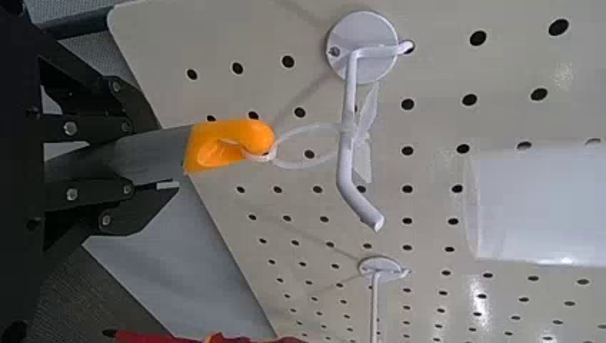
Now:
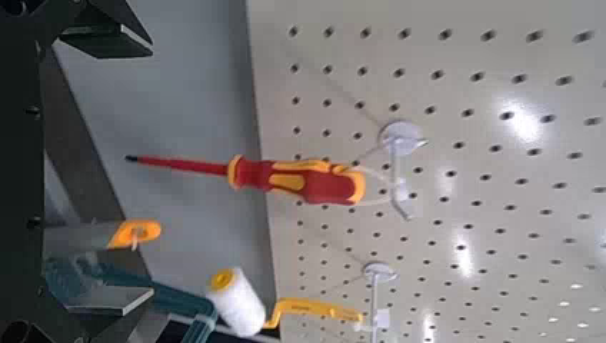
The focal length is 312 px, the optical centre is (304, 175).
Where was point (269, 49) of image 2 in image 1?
[221, 203]
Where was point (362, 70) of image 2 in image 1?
[324, 216]
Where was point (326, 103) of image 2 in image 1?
[295, 243]
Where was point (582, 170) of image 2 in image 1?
[594, 293]
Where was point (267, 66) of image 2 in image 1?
[225, 216]
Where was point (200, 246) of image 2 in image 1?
[214, 324]
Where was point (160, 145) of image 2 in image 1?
[150, 256]
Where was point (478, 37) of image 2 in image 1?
[446, 191]
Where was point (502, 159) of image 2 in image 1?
[497, 283]
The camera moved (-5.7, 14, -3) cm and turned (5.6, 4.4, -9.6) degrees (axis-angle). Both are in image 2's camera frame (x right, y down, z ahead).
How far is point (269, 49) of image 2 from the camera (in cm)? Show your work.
In image 1: (221, 203)
Lens distortion: small
Corrected for the turn = (221, 203) rotated by (-5.6, -4.4, 9.6) degrees = (187, 218)
Shift in y = 218 - 49 = 169 px
Pixels from centre = 218 - 175 = 43 px
Depth = (focal length * move down - pixels from centre * move ahead) / shift = (312 * 14 - 43 * (-3)) / 169 = (4368 - (-129)) / 169 = 4497 / 169 = 26.6 cm
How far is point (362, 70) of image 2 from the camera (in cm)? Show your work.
In image 1: (324, 216)
Lens distortion: small
Corrected for the turn = (324, 216) rotated by (-5.6, -4.4, 9.6) degrees = (290, 248)
Shift in y = 248 - 70 = 178 px
Pixels from centre = 248 - 175 = 73 px
Depth = (focal length * move down - pixels from centre * move ahead) / shift = (312 * 14 - 73 * (-3)) / 178 = (4368 - (-219)) / 178 = 4587 / 178 = 25.8 cm
